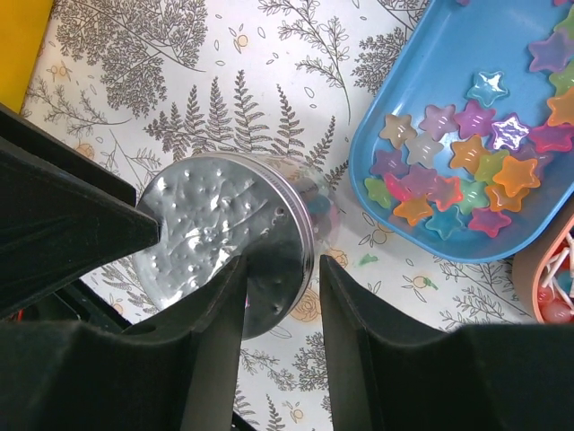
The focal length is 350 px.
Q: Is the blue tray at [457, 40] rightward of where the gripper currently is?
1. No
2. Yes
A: 2
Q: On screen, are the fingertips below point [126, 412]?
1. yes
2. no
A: 2
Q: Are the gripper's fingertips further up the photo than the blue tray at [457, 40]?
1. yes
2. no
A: 2
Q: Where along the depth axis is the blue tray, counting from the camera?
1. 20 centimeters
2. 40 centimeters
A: 1
